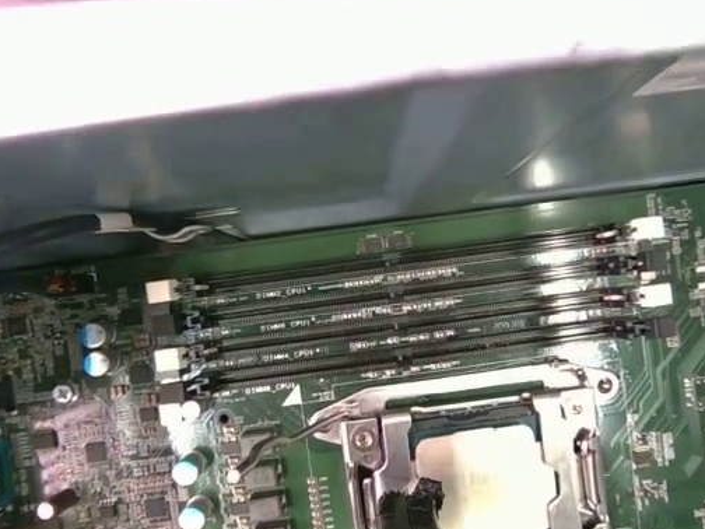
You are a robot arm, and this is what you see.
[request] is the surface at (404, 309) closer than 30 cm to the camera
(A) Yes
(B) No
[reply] A
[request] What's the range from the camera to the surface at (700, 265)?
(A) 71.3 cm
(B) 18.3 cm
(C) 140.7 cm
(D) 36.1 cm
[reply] B
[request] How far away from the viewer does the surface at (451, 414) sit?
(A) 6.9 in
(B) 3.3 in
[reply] A
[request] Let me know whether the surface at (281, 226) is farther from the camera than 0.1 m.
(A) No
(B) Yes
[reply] B
